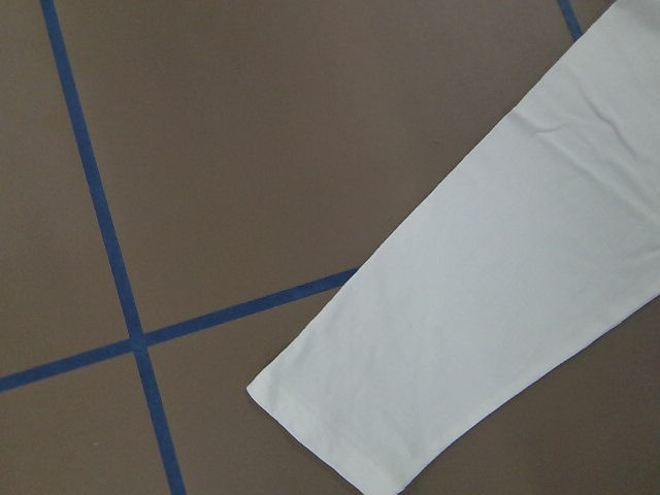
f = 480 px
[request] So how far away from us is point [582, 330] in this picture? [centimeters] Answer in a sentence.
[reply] The camera sees point [582, 330] at a depth of 36.0 centimeters.
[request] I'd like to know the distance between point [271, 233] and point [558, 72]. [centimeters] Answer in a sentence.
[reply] The Euclidean distance from point [271, 233] to point [558, 72] measures 26.3 centimeters.
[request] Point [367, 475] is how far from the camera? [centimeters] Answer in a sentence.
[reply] The camera is separated from point [367, 475] by 34.0 centimeters.
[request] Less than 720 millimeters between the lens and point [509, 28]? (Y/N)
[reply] Y
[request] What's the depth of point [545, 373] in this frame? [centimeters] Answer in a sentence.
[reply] In camera coordinates, point [545, 373] has a depth of 35.5 centimeters.
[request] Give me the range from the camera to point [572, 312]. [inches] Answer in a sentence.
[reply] The depth of point [572, 312] is 14.2 inches.
